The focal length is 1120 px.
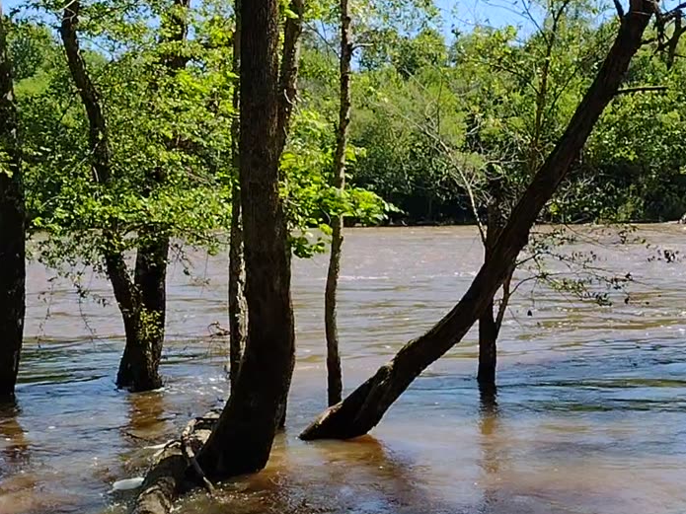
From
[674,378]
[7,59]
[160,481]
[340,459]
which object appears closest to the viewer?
[160,481]

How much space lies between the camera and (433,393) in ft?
52.7

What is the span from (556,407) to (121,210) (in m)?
6.27

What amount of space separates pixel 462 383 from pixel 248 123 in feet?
29.1

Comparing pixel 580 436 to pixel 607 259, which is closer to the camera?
pixel 580 436

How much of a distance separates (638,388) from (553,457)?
5303 mm

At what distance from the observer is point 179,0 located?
44.8 feet

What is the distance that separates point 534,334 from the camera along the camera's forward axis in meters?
22.7

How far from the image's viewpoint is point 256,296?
30.8ft

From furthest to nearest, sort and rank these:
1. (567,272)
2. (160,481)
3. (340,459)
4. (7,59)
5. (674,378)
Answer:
(567,272), (674,378), (7,59), (340,459), (160,481)

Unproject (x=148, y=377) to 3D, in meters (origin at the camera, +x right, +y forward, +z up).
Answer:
(-2.73, 15.71, -1.69)

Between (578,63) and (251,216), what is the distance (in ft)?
19.4

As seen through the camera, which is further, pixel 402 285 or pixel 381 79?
pixel 402 285

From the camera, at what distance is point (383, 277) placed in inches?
1397

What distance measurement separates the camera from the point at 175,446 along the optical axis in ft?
33.6

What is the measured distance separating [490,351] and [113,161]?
241 inches

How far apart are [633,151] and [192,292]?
19398 mm

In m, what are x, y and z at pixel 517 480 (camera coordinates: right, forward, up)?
(1.64, 10.44, -2.11)

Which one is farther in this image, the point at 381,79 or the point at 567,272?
the point at 567,272

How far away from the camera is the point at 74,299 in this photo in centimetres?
3012

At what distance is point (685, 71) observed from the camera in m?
12.7

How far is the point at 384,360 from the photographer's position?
1933cm

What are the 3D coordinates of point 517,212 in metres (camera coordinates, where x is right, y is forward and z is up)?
(1.68, 10.73, 0.43)
